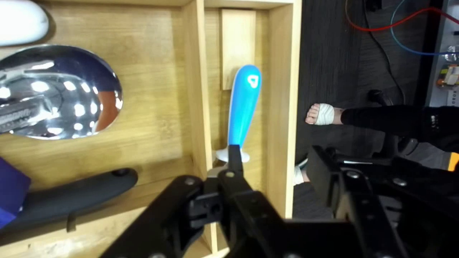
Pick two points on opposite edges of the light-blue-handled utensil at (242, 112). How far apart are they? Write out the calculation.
Actual span: about 2.2 cm
Opposite edges: (229, 110), (253, 114)
Apparent span = sqrt((253 - 229)^2 + (114 - 110)^2) = 24 px
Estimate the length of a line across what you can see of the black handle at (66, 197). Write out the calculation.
Actual span: about 2.1 cm
Opposite edges: (63, 184), (71, 213)
Apparent span = sqrt((71 - 63)^2 + (213 - 184)^2) = 30 px
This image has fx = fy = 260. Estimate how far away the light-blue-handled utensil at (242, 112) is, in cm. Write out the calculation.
Distance from the camera = focal length * actual span / apparent span = 260 * 2.2 / 24 = 23.8 cm
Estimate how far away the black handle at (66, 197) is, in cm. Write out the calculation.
Distance from the camera = focal length * actual span / apparent span = 260 * 2.1 / 30 = 18.2 cm
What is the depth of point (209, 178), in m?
0.130
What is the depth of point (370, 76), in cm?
137.9
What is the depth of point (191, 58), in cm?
19.7
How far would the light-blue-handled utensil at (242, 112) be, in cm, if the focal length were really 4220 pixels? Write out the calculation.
Distance from the camera = focal length * actual span / apparent span = 4220 * 2.2 / 24 = 386.8 cm
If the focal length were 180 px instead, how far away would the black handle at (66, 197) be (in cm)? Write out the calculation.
Distance from the camera = focal length * actual span / apparent span = 180 * 2.1 / 30 = 12.6 cm
